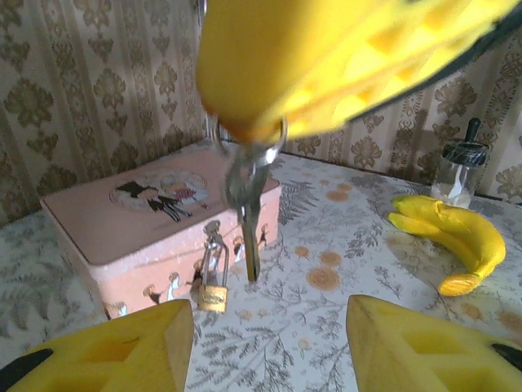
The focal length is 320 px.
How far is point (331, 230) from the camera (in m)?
0.476
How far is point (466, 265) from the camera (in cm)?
39.0
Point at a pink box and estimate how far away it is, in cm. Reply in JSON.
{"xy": [122, 220], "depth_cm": 33.6}
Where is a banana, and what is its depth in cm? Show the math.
Position in the image: (453, 246)
Edges: (423, 195), (482, 281)
Apparent span = √((482 - 423)² + (281 - 195)²) = 104 px
Real span ≈ 13.5 cm
Distance = focal length · real span / apparent span = 320 · 13.5 / 104 = 41.5 cm
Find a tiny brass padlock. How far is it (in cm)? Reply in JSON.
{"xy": [214, 292], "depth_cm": 33.4}
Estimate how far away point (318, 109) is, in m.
0.066
